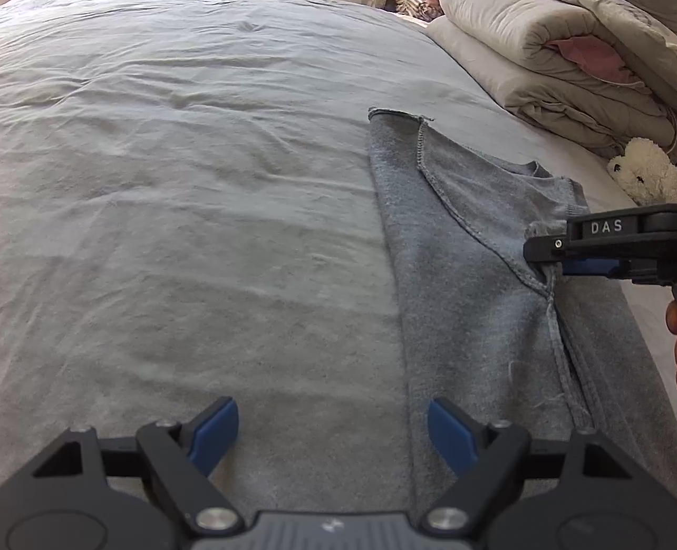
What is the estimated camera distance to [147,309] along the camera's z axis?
0.18 metres

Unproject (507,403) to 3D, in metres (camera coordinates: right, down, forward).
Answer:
(0.087, 0.064, 0.181)

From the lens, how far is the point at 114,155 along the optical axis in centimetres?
26.1

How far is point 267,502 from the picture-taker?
135 millimetres

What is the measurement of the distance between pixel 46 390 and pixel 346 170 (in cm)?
26.4

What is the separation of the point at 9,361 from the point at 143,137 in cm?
21.4

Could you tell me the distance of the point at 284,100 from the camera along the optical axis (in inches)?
15.19

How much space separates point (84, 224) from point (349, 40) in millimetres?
664

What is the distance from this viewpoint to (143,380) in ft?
0.51

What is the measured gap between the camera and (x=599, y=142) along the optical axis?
0.62m

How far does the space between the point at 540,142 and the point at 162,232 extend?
551mm

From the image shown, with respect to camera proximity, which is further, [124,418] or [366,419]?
[366,419]

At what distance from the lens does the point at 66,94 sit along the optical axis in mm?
323

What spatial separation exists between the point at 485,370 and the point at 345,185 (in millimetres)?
174

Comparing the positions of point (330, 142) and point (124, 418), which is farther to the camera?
point (330, 142)

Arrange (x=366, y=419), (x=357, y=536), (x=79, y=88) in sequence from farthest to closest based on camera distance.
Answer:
1. (x=79, y=88)
2. (x=366, y=419)
3. (x=357, y=536)

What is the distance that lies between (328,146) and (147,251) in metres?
0.19

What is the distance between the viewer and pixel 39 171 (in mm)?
230

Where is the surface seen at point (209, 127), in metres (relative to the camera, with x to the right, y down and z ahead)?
(-0.111, -0.130, 0.314)

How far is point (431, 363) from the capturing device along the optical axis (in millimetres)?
191

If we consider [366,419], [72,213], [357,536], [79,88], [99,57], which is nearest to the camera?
[357,536]

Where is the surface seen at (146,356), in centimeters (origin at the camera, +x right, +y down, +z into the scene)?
(-8.8, 3.6, 16.3)

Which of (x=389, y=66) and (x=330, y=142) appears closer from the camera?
(x=330, y=142)
